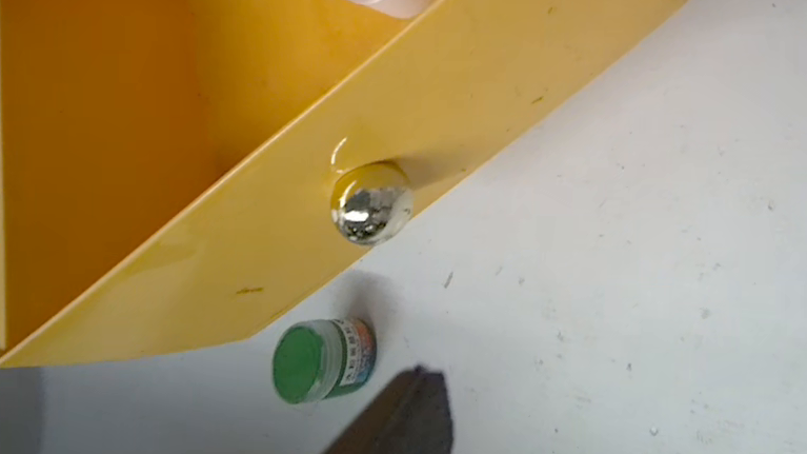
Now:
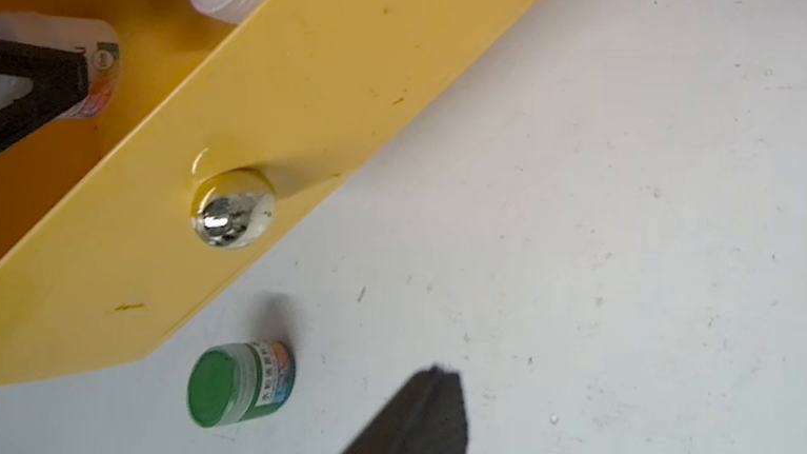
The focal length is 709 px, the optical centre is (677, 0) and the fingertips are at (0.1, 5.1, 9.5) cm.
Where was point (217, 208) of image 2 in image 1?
[358, 202]
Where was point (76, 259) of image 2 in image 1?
[211, 246]
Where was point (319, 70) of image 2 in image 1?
[479, 67]
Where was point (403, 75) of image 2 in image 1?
[555, 75]
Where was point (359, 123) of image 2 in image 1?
[497, 120]
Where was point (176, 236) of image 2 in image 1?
[313, 227]
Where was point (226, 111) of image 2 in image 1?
[379, 104]
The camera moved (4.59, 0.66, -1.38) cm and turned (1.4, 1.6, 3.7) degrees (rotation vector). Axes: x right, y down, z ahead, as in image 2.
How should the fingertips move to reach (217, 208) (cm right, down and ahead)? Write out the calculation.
Match in image 1: (358, 202)
Lens distortion: small
With the camera's turn undone = (358, 202) rotated by (-1.4, -1.6, -3.7) degrees = (346, 245)
Shift in x = 346 - 217 = 129 px
Pixels from centre = 346 - 677 = -331 px
Depth = (focal length · move right - pixels from centre · move ahead) / shift = (709 · 4.59 - (-331) · (-1.38)) / 129 = (3254.31 - 456.78) / 129 = 2797.53 / 129 = 21.7 cm
Right of the camera ≈ -14.2 cm
Down from the camera ≈ 5.9 cm
From the fingertips = (right, down, depth) - fingertips = (-14.2, 5.9, 21.7) - (0.1, 5.1, 9.5) = (-14.3, 0.8, 12.2) cm
Would the fingertips close on that exact spot? no
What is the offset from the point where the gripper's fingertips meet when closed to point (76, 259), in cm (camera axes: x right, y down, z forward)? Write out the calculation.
Match in image 1: (211, 246)
Lens distortion: small
With the camera's turn undone = (211, 246) rotated by (-1.4, -1.6, -3.7) degrees = (196, 302)
Shift in x = 196 - 76 = 120 px
Pixels from centre = 196 - 677 = -481 px
Depth = (focal length · move right - pixels from centre · move ahead) / shift = (709 · 4.59 - (-481) · (-1.38)) / 120 = (3254.31 - 663.78) / 120 = 2590.53 / 120 = 21.6 cm
Right of the camera ≈ -18.4 cm
Down from the camera ≈ 7.4 cm
From the fingertips = (right, down, depth) - fingertips = (-18.4, 7.4, 21.6) - (0.1, 5.1, 9.5) = (-18.5, 2.3, 12.1) cm
Would the fingertips close on that exact spot? no
